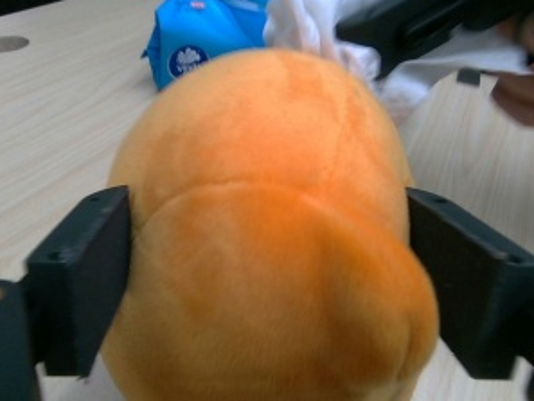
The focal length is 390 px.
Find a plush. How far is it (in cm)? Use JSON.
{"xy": [268, 231], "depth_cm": 7.2}
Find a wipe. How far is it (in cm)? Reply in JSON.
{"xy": [313, 4], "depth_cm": 12.1}
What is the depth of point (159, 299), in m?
0.079
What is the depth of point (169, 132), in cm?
8.9
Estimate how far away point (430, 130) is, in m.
0.316
